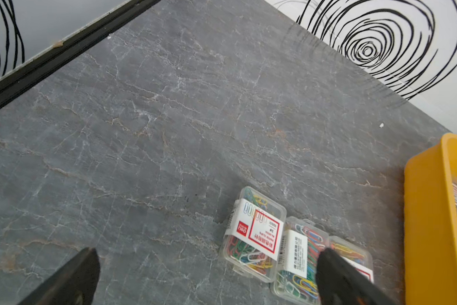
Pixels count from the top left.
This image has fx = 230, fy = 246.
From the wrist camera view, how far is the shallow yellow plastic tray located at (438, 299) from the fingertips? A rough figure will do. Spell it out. eleven inches
